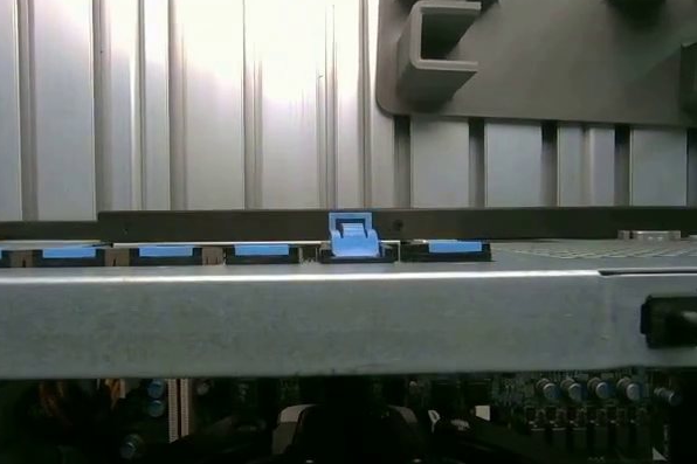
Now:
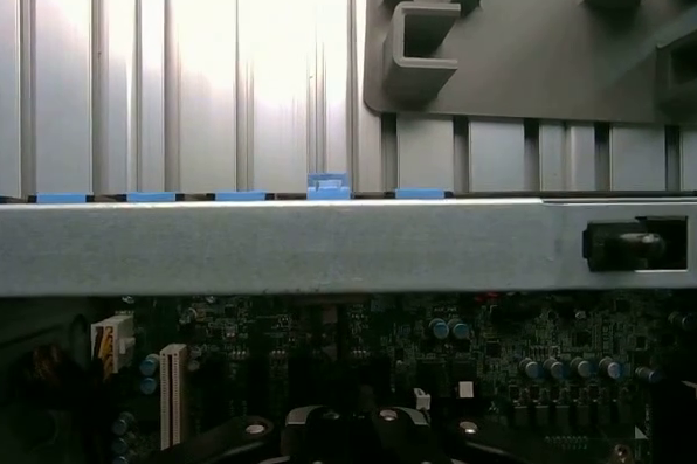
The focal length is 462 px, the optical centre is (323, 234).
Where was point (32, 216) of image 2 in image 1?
[41, 291]
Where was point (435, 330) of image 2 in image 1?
hidden
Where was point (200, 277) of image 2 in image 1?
[226, 358]
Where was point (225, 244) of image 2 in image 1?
[252, 323]
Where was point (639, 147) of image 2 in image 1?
[660, 151]
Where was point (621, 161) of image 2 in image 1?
[641, 166]
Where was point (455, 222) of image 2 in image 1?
[504, 297]
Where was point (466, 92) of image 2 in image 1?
[482, 94]
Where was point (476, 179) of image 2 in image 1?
[491, 184]
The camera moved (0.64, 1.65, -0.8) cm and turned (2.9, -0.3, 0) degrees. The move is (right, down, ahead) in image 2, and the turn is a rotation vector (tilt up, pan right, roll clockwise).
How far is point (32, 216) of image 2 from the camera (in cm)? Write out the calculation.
In image 1: (41, 291)
Lens distortion: small
With the camera's turn undone = (41, 291) rotated by (-2.9, 0.3, 0) degrees = (42, 315)
Disparity in y = 315 - 216 = 99 px
Pixels from centre = 315 - 234 = 81 px
Depth = (focal length × move down - pixels from centre × move ahead) / disparity = (462 × 1.65 - 81 × (-0.8)) / 99 = (762.3 - (-64.8)) / 99 = 827.1 / 99 = 8.4 cm
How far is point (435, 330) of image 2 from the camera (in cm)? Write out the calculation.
In image 1: hidden, so can't triangulate
Depth ≈ 22.7 cm
